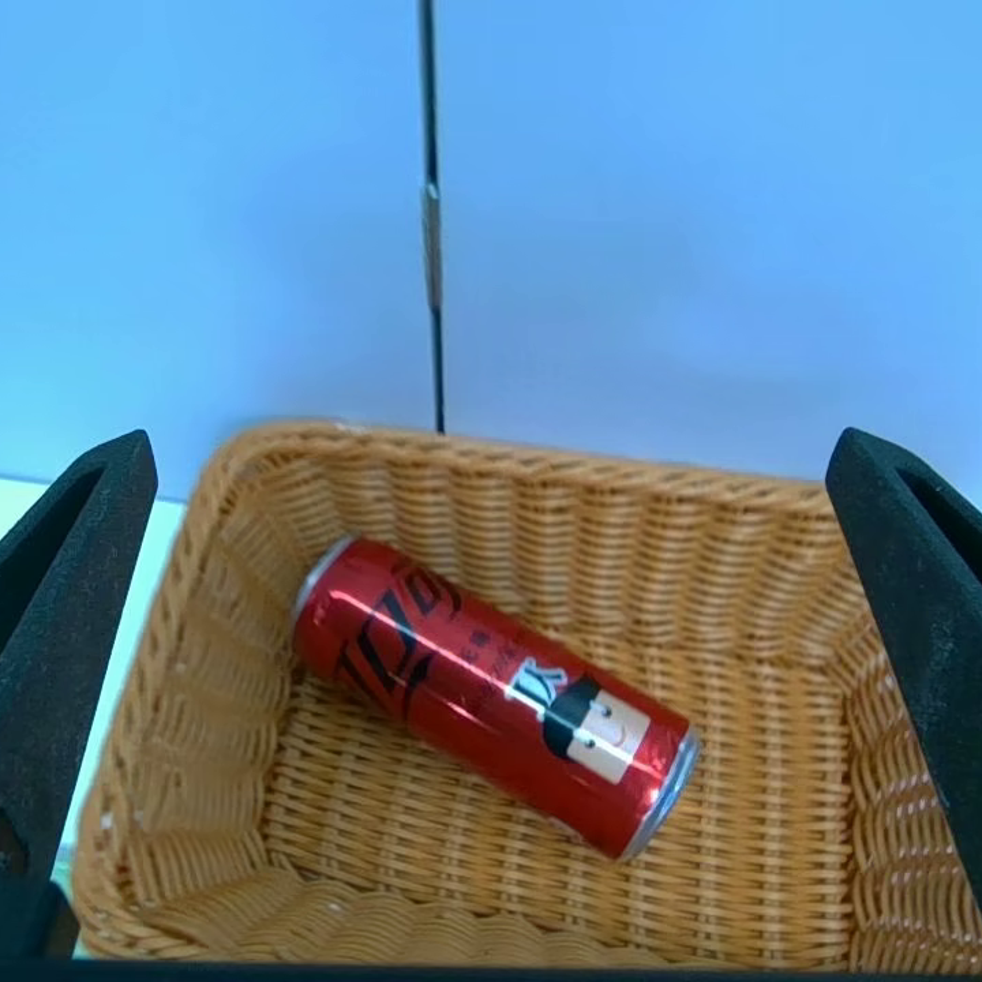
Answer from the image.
If a spotlight crossed the photo starting at the left edge, would it light the orange basket at (292, 840) after or before lighting the centre?
(A) before
(B) after
A
Once the photo is flipped left to right, which side of the frame holds the orange basket at (292, 840), left or right?
(A) right
(B) left
A
